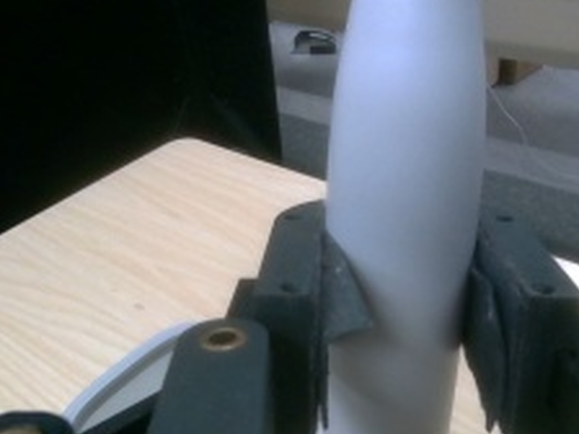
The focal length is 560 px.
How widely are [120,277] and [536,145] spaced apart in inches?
64.35

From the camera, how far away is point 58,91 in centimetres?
105.2

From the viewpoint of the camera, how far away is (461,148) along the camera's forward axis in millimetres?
83

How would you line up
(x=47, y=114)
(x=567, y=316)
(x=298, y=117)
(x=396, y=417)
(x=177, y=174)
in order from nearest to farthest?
(x=567, y=316)
(x=396, y=417)
(x=177, y=174)
(x=47, y=114)
(x=298, y=117)

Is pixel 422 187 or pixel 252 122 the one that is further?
pixel 252 122

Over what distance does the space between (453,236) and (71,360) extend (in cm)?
36.0

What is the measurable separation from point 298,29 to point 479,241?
2801mm

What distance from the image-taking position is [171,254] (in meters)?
0.469

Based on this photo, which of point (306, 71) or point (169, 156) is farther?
point (306, 71)

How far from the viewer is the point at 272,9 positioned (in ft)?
6.144

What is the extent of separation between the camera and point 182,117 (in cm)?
130.7

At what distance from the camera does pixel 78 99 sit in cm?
108.8

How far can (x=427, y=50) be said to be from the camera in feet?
0.257

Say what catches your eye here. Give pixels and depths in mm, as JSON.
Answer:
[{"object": "toothbrush", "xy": [404, 197], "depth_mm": 83}]

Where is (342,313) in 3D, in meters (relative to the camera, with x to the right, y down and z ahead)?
(0.008, 0.014, 0.083)

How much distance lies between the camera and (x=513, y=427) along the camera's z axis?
0.247ft

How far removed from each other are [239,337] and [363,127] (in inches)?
1.39

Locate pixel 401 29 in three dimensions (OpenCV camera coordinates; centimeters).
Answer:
(1.6, -2.7, 7.8)
